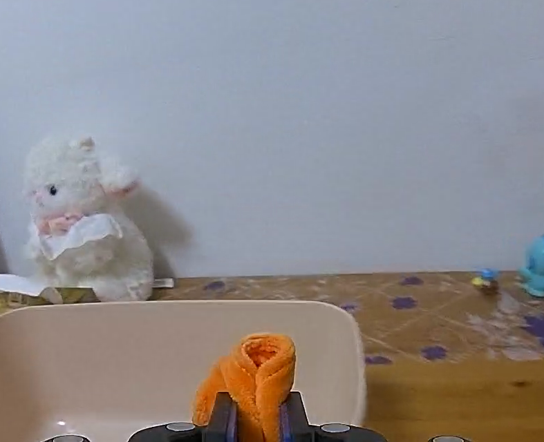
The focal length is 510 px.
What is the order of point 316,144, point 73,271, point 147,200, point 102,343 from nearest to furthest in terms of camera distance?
1. point 102,343
2. point 73,271
3. point 316,144
4. point 147,200

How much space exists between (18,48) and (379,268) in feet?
1.90

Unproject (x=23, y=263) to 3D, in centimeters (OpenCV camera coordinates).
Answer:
(-39.1, 5.8, 75.0)

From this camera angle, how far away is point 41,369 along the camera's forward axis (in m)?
0.41

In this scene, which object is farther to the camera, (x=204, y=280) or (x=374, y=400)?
(x=204, y=280)

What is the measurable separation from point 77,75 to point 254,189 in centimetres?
28.2

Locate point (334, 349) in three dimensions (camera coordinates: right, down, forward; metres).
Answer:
(0.043, 0.086, 0.341)

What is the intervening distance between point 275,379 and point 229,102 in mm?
536

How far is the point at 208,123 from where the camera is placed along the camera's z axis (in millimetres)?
633

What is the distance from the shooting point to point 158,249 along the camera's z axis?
2.308 feet

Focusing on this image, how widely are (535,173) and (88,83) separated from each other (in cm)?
57.6

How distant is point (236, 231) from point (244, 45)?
0.24 metres

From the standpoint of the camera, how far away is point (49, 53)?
0.63 metres

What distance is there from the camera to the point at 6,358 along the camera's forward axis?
1.278 feet

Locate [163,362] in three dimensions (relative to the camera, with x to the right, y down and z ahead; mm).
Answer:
(-85, 110, 389)

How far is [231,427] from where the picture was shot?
101 millimetres

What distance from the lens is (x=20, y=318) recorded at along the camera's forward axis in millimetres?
394

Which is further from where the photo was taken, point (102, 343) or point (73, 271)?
point (73, 271)

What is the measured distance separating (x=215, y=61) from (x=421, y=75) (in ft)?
0.80

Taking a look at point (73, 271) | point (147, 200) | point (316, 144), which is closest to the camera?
point (73, 271)

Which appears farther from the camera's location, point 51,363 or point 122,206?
point 122,206

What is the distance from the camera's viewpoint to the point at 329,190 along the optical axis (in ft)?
2.08

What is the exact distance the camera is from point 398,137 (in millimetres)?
598
